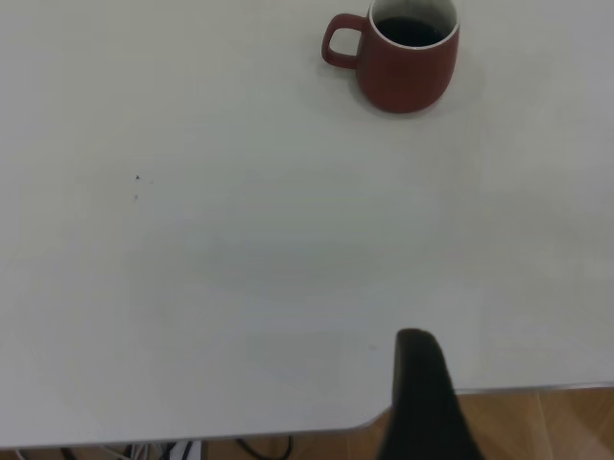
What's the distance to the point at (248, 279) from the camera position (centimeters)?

approx. 49.3 centimeters

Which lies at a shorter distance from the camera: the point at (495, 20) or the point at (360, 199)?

the point at (360, 199)

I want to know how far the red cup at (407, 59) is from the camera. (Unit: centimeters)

approx. 49.3 centimeters

